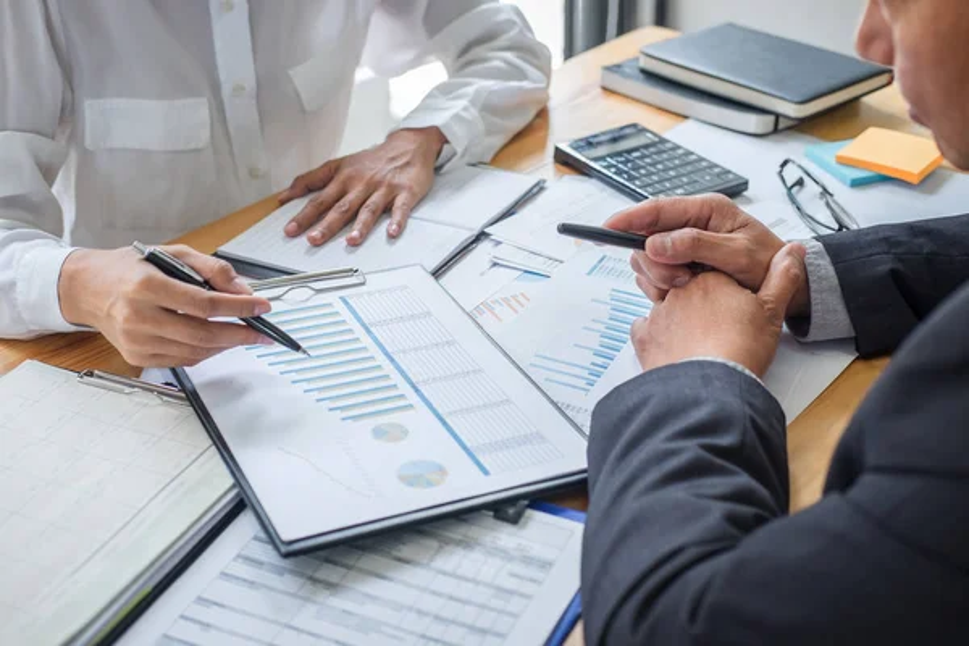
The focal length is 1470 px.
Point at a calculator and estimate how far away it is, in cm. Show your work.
Pixel: (646, 165)
Opposite edges: (556, 146), (746, 184)
Size in the image = sqrt((746 - 556)^2 + (184 - 146)^2) = 194 px
Real size ≈ 16.8 cm
Depth = focal length * real size / size in the image = 1470 * 16.8 / 194 = 127.3 cm
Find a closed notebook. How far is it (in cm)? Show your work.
Pixel: (763, 68)
Opposite edges: (640, 52), (885, 84)
Size in the image = sqrt((885 - 640)^2 + (84 - 52)^2) = 247 px
Real size ≈ 23.9 cm
Depth = focal length * real size / size in the image = 1470 * 23.9 / 247 = 142.2 cm
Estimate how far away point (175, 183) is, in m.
1.331
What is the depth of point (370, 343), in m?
0.996
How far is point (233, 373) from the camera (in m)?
0.969
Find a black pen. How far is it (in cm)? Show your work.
Pixel: (202, 283)
Opposite edges: (134, 243), (309, 354)
Size in the image = sqrt((309 - 134)^2 + (354 - 243)^2) = 207 px
Real size ≈ 13.8 cm
Depth = focal length * real size / size in the image = 1470 * 13.8 / 207 = 98.0 cm
